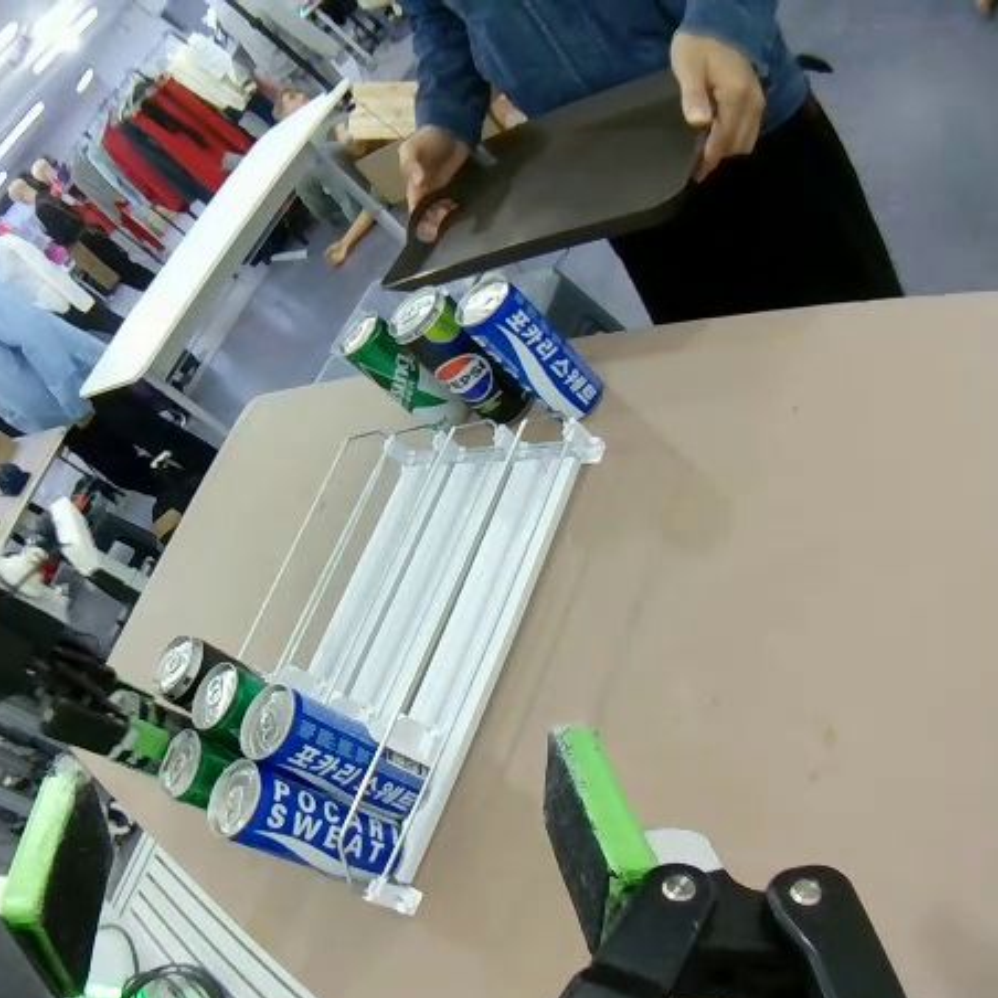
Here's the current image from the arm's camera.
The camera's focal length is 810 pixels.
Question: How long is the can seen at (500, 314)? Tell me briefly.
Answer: Maybe 0.136 meters.

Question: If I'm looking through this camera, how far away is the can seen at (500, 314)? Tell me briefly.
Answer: Depth: 0.579 meters.

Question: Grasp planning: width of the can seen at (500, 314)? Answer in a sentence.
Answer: It measures about 0.049 meters.

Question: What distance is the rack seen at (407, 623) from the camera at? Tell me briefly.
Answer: Estimated at 0.662 meters.

